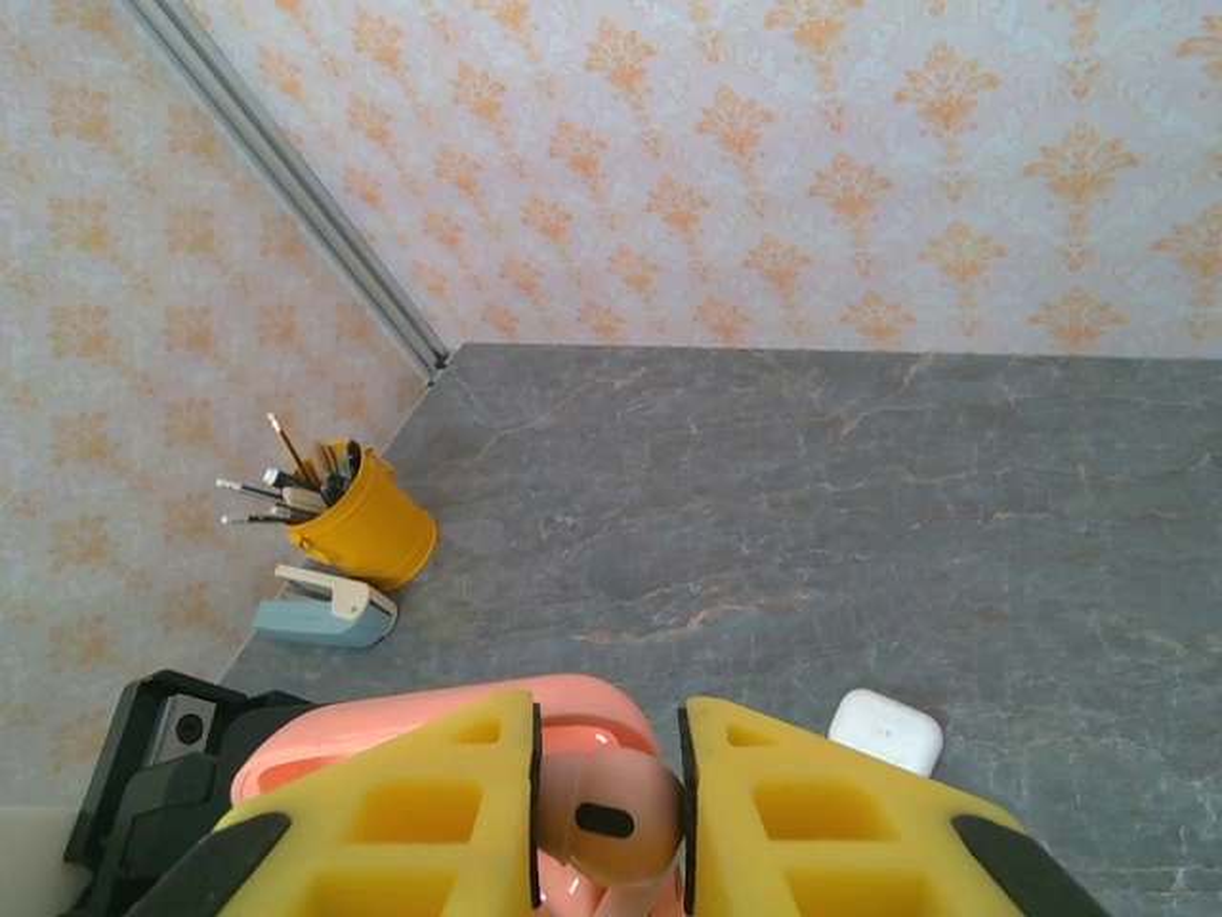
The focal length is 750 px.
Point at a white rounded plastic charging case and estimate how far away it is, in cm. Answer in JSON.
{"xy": [884, 730], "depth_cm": 42.4}
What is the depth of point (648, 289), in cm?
71.3
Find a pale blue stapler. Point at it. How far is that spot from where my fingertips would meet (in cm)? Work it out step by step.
Where the fingertips would meet: at (621, 733), depth ≈ 9.3 cm
Pale blue stapler: at (325, 608), depth ≈ 66.5 cm
Forward = object depth - fingertip depth = 66.5 - 9.3 = 57.2 cm
Right of the fingertips ≈ -26.2 cm
Down from the fingertips ≈ 10.4 cm
Distance = √(forward² + right² + down²) = √(57.2² + (-26.2)² + 10.4²) = 63.8 cm
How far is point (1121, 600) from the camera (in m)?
0.436
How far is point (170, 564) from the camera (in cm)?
74.4
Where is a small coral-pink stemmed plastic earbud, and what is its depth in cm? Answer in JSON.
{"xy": [602, 824], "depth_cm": 8.5}
